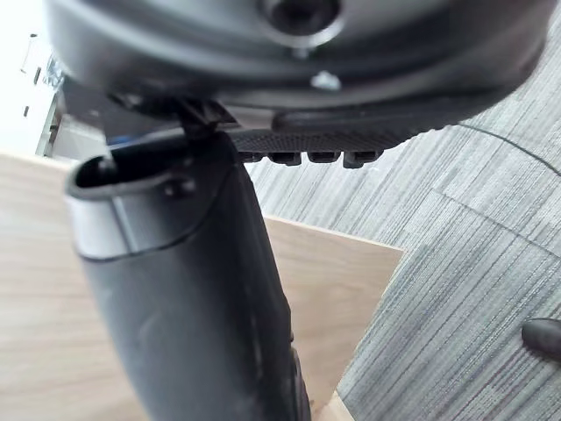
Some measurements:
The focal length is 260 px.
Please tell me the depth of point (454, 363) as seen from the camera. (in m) It's roughly 0.57 metres from the lens.
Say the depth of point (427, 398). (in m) Looks like 0.59 metres.
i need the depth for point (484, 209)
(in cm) About 58 centimetres from the camera.
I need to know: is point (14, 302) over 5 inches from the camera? Yes
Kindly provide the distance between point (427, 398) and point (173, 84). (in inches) Close to 31 inches.
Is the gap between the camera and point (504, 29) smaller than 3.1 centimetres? No
